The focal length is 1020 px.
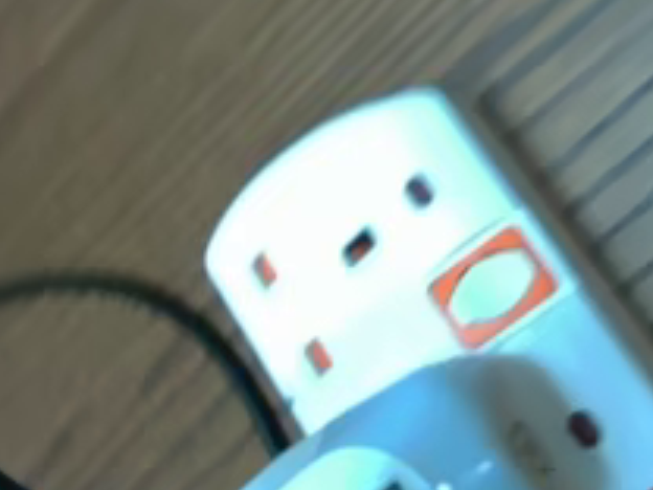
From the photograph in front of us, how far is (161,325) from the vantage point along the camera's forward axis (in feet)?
0.893

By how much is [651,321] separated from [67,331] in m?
0.166

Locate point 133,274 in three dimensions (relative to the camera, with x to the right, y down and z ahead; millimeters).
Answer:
(-50, 8, 277)

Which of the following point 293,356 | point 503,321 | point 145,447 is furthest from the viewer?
point 145,447

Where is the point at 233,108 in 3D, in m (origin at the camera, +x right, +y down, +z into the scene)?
(-0.022, -0.034, 0.256)

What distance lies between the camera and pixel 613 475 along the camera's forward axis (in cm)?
17.6

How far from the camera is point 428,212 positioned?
0.197m

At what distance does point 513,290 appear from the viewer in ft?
0.619

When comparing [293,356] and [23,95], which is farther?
[23,95]

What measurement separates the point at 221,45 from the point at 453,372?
0.123 meters

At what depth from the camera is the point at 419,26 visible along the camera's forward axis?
224mm

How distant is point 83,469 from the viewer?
291 mm

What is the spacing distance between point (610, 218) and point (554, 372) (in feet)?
0.121

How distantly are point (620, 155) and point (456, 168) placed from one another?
0.033 m

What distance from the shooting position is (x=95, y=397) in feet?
0.942

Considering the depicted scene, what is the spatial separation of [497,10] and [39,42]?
14.3cm

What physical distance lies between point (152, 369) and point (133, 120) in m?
0.065

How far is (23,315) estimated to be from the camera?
303 mm

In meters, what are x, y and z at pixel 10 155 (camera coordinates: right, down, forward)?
(-0.090, -0.026, 0.304)

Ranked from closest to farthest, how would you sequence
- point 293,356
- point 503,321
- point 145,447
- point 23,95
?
point 503,321 → point 293,356 → point 145,447 → point 23,95

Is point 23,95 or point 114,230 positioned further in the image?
point 23,95

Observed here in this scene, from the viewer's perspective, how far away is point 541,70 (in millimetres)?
208

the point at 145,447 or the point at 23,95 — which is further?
the point at 23,95
